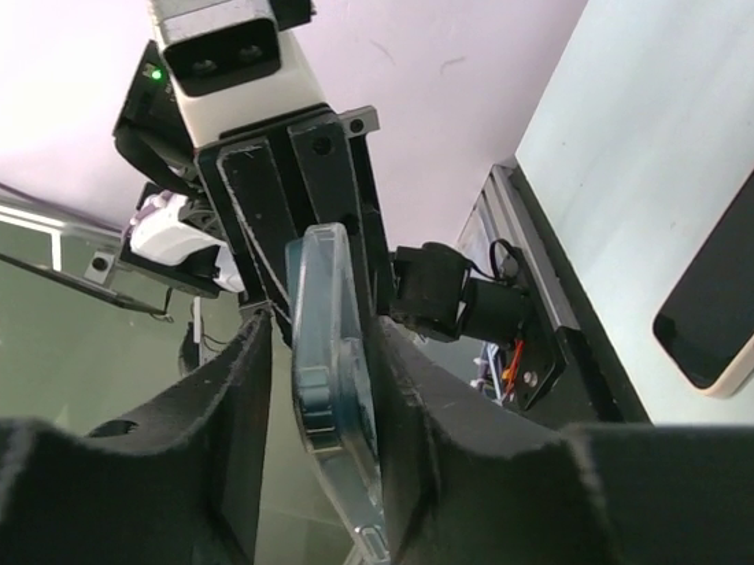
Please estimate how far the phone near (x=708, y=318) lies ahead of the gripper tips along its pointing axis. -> roughly 87 mm
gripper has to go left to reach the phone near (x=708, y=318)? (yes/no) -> no
